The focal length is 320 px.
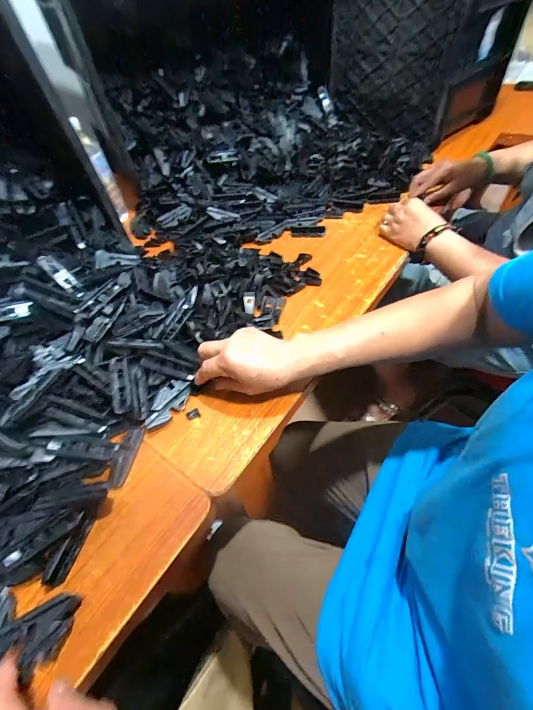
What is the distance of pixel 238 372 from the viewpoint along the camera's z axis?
368mm

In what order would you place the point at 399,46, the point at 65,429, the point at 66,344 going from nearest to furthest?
the point at 65,429 → the point at 66,344 → the point at 399,46

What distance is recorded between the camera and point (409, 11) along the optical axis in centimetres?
74.6

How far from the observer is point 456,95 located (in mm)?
900

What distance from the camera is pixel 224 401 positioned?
43.3 cm

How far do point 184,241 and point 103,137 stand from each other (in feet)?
1.052

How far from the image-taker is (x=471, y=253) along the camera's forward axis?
0.500 meters

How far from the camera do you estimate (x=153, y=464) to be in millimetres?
389

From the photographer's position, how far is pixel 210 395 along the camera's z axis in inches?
17.25

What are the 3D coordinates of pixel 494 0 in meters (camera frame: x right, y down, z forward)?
(0.550, -0.854, 0.769)

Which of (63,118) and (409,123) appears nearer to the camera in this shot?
(63,118)

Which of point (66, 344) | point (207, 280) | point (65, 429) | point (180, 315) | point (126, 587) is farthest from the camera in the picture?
point (207, 280)

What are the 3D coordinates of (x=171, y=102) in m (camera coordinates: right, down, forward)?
(-0.224, -0.598, 0.757)

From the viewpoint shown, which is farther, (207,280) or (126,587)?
(207,280)

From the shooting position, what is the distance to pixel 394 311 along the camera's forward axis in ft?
1.232

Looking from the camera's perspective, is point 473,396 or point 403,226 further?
point 473,396

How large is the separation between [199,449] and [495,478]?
0.975ft

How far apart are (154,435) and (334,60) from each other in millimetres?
1116

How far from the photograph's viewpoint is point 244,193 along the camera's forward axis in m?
0.736

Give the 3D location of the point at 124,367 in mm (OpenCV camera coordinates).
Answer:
(-183, 16, 411)

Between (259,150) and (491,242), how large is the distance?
576 millimetres

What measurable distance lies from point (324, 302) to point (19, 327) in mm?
437

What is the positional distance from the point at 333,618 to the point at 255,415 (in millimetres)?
232
